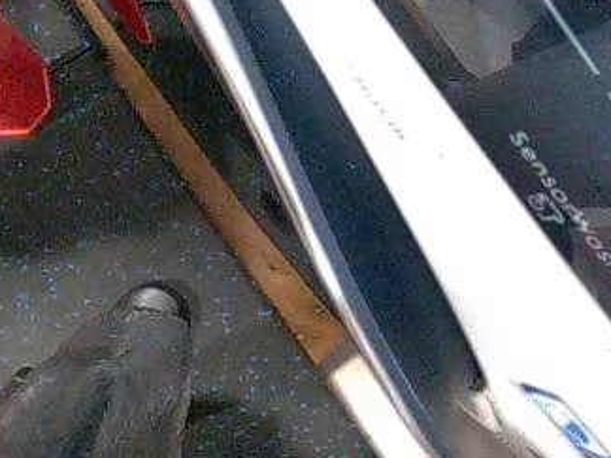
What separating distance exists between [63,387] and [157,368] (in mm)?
15

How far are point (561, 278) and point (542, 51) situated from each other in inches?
1.81

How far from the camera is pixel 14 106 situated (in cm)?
59.8

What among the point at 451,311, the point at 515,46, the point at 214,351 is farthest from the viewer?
the point at 214,351

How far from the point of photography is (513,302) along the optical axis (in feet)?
0.506

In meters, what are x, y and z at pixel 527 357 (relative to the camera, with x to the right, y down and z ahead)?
(0.051, 0.029, 0.173)

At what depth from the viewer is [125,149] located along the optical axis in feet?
2.184

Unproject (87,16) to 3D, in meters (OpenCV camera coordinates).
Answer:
(-0.186, -0.181, 0.661)

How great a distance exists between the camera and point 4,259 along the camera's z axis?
2.163 feet

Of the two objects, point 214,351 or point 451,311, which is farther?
point 214,351

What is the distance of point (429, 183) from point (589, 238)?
3.9 cm

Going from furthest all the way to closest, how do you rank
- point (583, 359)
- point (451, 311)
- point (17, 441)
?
point (451, 311), point (583, 359), point (17, 441)

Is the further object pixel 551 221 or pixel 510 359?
pixel 510 359

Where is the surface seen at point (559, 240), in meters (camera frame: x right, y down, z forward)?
(0.040, 0.002, 0.119)

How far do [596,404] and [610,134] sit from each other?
3.17 inches

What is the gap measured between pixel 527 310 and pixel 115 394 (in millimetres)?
99

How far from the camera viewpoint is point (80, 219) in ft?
2.171

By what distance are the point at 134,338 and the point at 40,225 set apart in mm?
614

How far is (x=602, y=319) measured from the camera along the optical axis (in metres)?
0.126

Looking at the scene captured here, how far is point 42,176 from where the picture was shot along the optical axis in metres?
0.659

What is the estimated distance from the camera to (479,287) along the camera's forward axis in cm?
16.4

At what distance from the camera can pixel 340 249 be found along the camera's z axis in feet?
0.544
